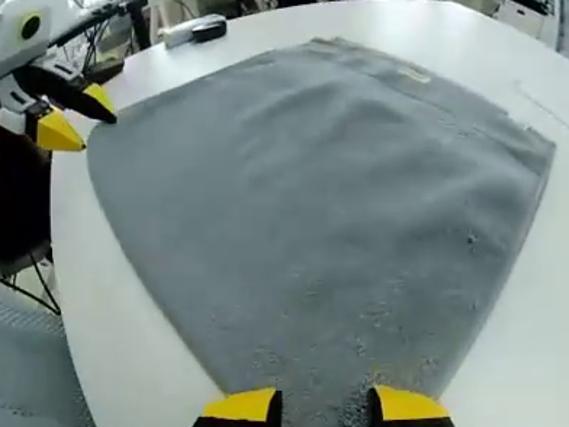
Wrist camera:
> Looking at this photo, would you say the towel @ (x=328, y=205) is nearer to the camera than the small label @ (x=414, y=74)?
yes
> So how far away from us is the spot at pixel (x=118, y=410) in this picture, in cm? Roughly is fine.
approximately 12 cm
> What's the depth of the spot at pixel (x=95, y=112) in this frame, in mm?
approximately 244 mm
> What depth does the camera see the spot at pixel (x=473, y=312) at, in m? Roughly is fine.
approximately 0.14 m
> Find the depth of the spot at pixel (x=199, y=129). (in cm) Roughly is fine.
approximately 26 cm
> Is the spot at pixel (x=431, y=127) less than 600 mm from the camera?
yes
